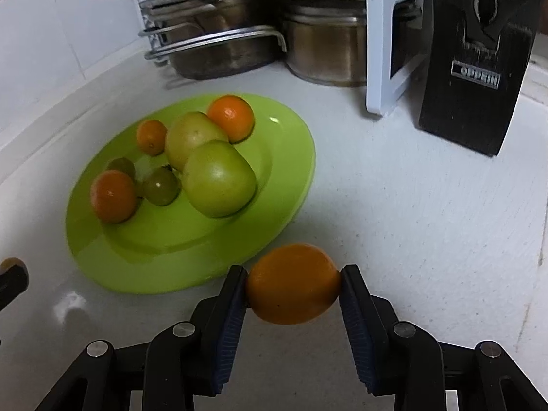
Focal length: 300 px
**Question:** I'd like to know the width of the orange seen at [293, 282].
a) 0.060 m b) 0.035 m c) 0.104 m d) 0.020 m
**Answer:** b

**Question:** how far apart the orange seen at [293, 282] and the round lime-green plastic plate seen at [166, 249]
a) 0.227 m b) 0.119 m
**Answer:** b

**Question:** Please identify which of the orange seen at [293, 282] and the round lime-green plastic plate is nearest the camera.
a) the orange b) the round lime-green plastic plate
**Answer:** a

